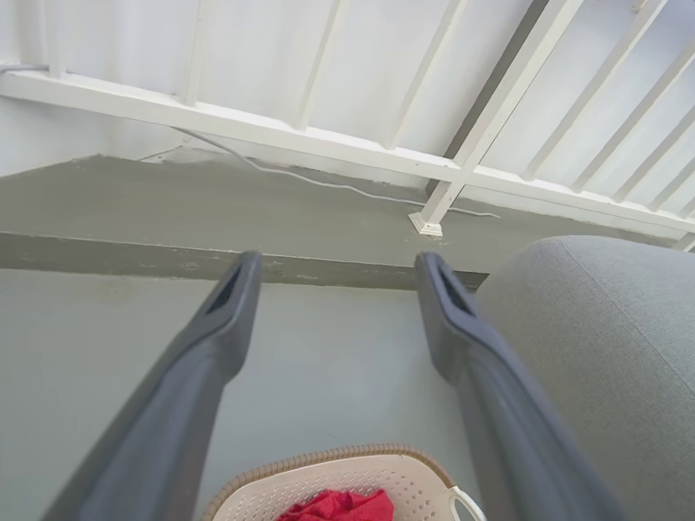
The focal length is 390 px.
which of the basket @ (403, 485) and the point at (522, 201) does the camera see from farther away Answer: The point at (522, 201)
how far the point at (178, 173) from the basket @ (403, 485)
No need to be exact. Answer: 66 centimetres
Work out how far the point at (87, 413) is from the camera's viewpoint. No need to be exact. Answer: 46 centimetres
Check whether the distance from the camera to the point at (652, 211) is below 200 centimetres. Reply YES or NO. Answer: YES
